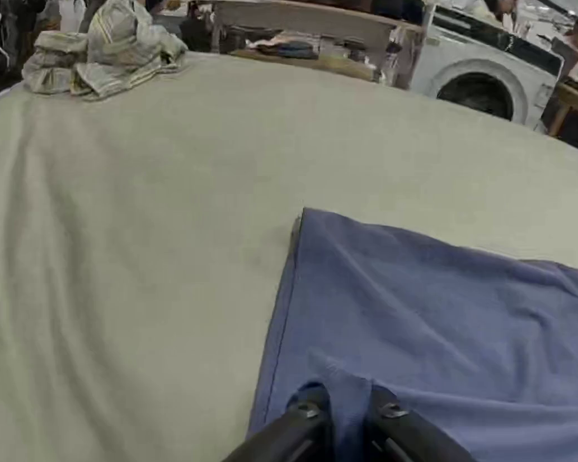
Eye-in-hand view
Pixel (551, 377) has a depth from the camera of 14.9 centimeters.
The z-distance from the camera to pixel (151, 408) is 13.8 centimeters.
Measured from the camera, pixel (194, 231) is 23.8 centimeters away.
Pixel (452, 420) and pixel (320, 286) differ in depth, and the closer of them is pixel (452, 420).
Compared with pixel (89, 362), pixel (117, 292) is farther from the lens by 3.8 centimeters.
